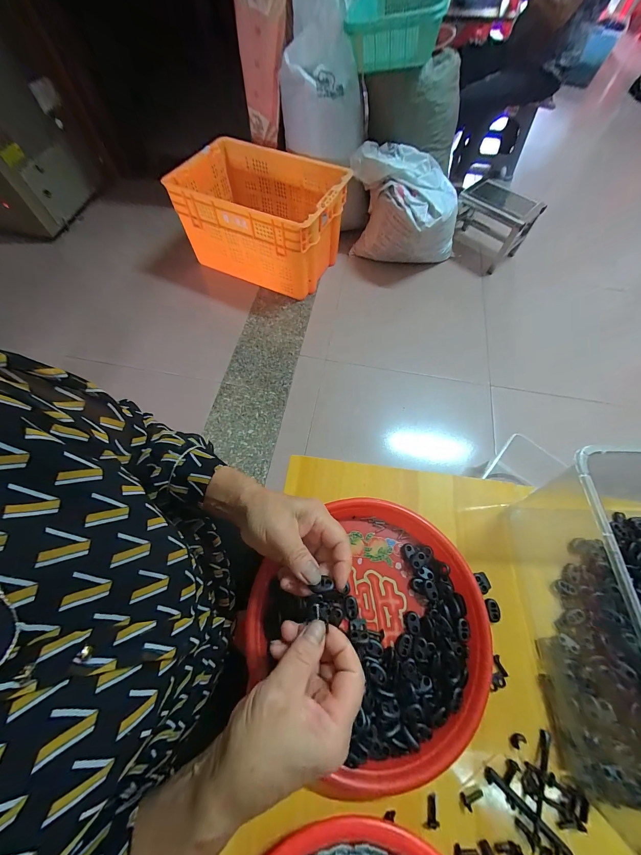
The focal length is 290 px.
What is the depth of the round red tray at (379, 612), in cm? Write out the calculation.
Endpoints: (367, 498), (367, 799)
Actual size ≈ 31.1 cm
Size in the image = 799 - 498 = 301 px
Depth = focal length * actual size / size in the image = 290 * 31.1 / 301 = 30.0 cm
